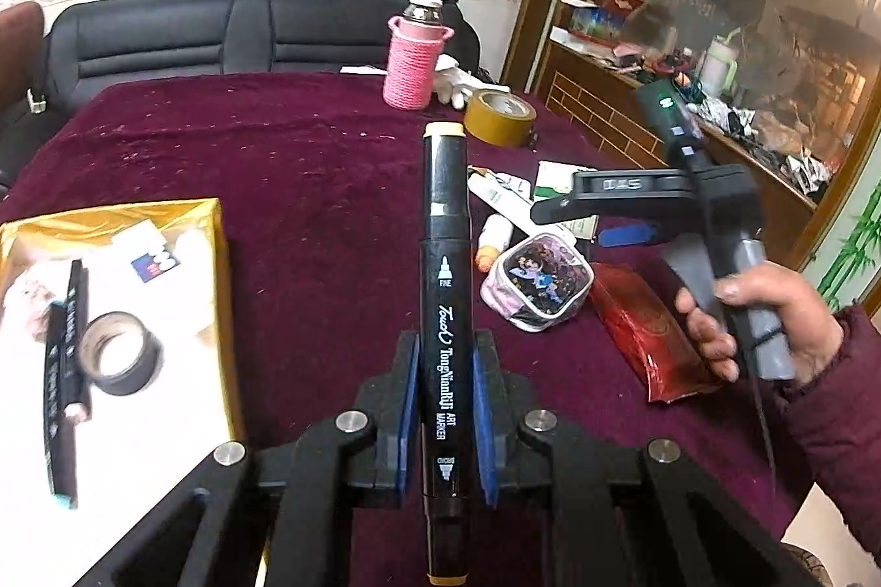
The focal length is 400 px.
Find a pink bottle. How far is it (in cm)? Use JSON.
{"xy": [411, 67], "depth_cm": 57.4}
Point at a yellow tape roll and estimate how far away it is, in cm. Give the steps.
Position in the image: (499, 117)
Edges: (464, 111), (533, 125)
Size in the image = sqrt((533 - 464)^2 + (125 - 111)^2) = 70 px
Real size ≈ 10.7 cm
Depth = focal length * real size / size in the image = 400 * 10.7 / 70 = 61.1 cm
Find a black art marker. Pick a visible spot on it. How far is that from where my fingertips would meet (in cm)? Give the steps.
Where the fingertips would meet: at (444, 343), depth ≈ 13.1 cm
Black art marker: at (445, 256), depth ≈ 10.9 cm
Ahead = object depth - fingertip depth = 10.9 - 13.1 = -2.2 cm
Right of the fingertips ≈ 0.0 cm
Down from the fingertips ≈ -3.0 cm
Distance = sqrt(ahead^2 + right^2 + down^2) = sqrt((-2.2)^2 + 0.0^2 + (-3.0)^2) = 3.7 cm
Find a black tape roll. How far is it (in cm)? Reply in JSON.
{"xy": [117, 353], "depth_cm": 19.0}
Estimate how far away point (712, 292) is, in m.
0.214
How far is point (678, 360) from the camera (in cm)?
27.8
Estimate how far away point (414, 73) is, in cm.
58.0
